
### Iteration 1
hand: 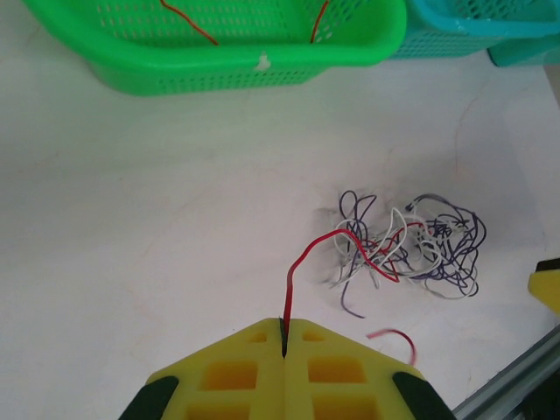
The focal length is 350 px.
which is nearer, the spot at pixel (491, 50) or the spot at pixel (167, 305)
the spot at pixel (167, 305)
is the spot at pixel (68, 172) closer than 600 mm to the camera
yes
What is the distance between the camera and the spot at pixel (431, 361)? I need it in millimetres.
330 mm
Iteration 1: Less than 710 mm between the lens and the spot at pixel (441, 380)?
yes

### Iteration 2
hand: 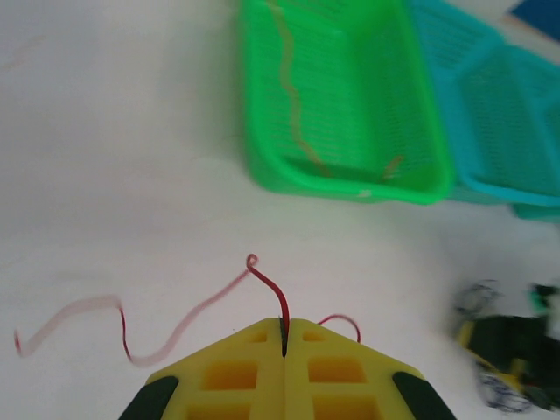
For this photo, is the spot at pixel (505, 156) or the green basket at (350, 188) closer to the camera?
the green basket at (350, 188)
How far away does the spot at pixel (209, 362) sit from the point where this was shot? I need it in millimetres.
69 mm
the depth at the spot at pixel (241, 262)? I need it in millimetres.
353 mm
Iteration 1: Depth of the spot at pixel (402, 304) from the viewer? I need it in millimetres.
330 mm
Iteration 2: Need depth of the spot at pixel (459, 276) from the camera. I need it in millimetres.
500 mm
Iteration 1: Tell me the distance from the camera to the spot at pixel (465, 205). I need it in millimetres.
403 mm
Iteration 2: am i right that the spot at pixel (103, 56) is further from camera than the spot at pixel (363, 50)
no
